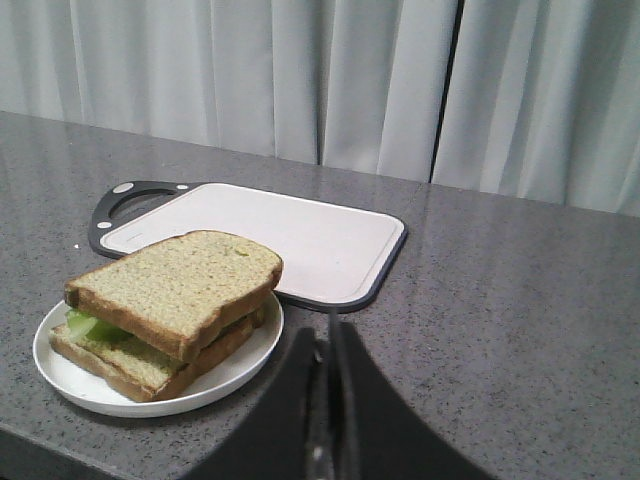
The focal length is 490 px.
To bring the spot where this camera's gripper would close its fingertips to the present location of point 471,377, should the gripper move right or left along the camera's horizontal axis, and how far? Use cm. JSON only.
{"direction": "right", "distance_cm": 11.6}

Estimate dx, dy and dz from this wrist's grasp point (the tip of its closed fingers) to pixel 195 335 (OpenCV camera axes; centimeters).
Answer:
(-8.1, 3.7, 20.0)

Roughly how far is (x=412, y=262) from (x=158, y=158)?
0.50 m

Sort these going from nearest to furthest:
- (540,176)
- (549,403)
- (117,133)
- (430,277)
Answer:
(549,403)
(430,277)
(540,176)
(117,133)

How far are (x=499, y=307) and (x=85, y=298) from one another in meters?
0.36

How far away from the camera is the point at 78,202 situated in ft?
2.13

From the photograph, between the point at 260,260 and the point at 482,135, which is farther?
the point at 482,135

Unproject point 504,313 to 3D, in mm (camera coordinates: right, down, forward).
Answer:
(177, 80, 467)

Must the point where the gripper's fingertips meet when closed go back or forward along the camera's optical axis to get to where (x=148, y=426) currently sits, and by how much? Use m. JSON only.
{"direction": "forward", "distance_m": 0.205}

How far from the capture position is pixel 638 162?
692 mm

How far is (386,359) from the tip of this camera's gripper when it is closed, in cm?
29.3

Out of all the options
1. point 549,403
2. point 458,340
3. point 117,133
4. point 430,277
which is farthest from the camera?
point 117,133

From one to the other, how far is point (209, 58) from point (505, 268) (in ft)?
1.98

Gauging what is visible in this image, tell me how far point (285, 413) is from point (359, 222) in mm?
556

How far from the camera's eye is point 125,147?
2.917 ft

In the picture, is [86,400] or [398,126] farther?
[398,126]

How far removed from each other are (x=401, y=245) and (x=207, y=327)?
12.16 inches

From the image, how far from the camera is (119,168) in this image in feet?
2.57

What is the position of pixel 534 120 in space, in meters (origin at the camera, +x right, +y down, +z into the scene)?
(0.317, -0.158, 0.724)

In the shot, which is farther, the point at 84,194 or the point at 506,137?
the point at 506,137

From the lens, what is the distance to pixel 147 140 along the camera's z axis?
939mm

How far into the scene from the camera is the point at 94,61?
950 millimetres

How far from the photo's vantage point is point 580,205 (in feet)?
2.46

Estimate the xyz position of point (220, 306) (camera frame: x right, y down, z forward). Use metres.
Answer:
(-0.067, 0.054, 0.340)

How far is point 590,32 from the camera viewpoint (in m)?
0.65

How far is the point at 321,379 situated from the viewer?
0.09m

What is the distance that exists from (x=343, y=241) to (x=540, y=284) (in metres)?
0.21
